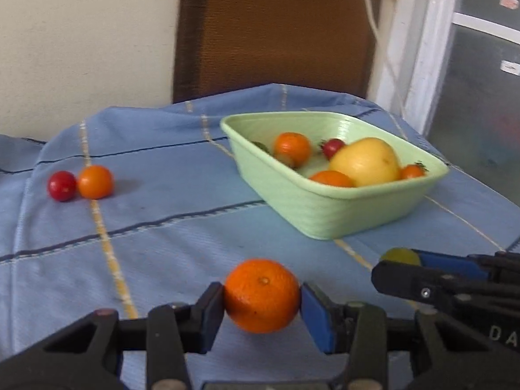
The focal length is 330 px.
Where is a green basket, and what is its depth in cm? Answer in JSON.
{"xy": [330, 210], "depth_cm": 21.3}
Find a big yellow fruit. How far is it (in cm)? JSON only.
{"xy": [365, 161], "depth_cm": 24.9}
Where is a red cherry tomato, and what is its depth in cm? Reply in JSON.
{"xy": [61, 185], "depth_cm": 23.3}
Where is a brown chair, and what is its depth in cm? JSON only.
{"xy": [276, 10], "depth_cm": 41.4}
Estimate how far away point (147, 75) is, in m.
0.402
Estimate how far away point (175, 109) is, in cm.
41.8
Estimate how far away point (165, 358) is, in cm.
7.0
